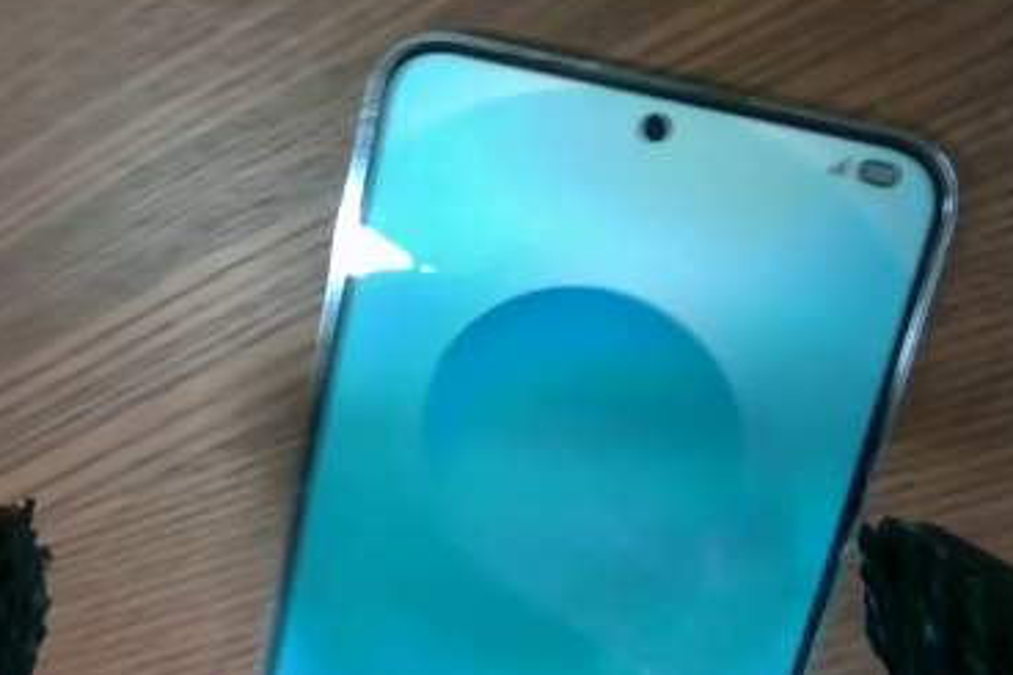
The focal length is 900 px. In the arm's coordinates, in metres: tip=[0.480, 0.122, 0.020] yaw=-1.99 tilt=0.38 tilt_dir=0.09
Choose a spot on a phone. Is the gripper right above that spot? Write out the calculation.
Phone: at (642, 249)
Where the gripper would land: (503, 476)
Offset right in the image ≈ 0.017 m
Offset up in the image ≈ 0.031 m
Image right, in the arm's axes = (cos(yaw), sin(yaw)) = (cos(-1.99), sin(-1.99)) = (-0.407, -0.913)
Image up, in the arm's axes = (-sin(yaw), cos(yaw)) = (0.913, -0.407)
Move = offset right × image right + offset up × image up = 0.017 × (-0.407, -0.913) + 0.031 × (0.913, -0.407) = (0.021, -0.028) m
Goal = tip + move = (0.480, 0.122) + (0.021, -0.028) = (0.501, 0.094) m
Length of the move = √(0.021² + (-0.028)²) = 0.035 m
Lined up (within 0.02 m)? 0.035 ≥ 0.02, so no
